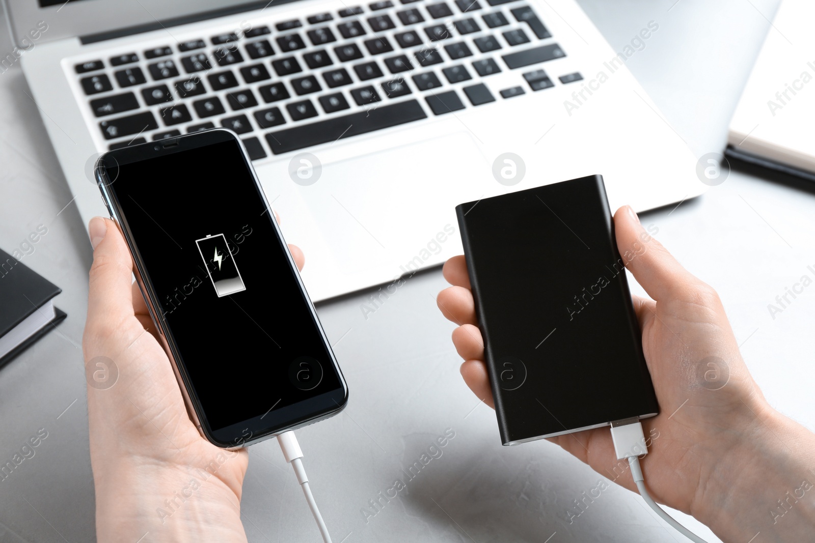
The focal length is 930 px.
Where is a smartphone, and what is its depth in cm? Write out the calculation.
Location: (222, 287)
Edges: (154, 143), (289, 429)
Size in pixels = √((289 - 154)² + (429 - 143)²) = 316 px
True size ≈ 14.0 cm
Distance = focal length · true size / size in pixels = 930 · 14.0 / 316 = 41.2 cm
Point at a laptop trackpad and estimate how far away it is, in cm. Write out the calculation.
Location: (398, 201)
Edges: (323, 233), (487, 164)
Size in pixels = √((487 - 323)² + (233 - 164)²) = 178 px
True size ≈ 9.3 cm
Distance = focal length · true size / size in pixels = 930 · 9.3 / 178 = 48.6 cm
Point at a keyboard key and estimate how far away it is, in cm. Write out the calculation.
Location: (344, 126)
Edges: (269, 144), (420, 108)
Size in pixels = √((420 - 269)² + (144 - 108)²) = 155 px
True size ≈ 8.6 cm
Distance = focal length · true size / size in pixels = 930 · 8.6 / 155 = 51.6 cm
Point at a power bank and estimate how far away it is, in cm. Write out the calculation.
Location: (556, 312)
Edges: (529, 190), (580, 429)
Size in pixels = √((580 - 529)² + (429 - 190)²) = 244 px
True size ≈ 11.1 cm
Distance = focal length · true size / size in pixels = 930 · 11.1 / 244 = 42.3 cm
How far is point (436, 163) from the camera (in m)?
0.501
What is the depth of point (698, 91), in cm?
57.0
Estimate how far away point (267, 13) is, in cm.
56.1
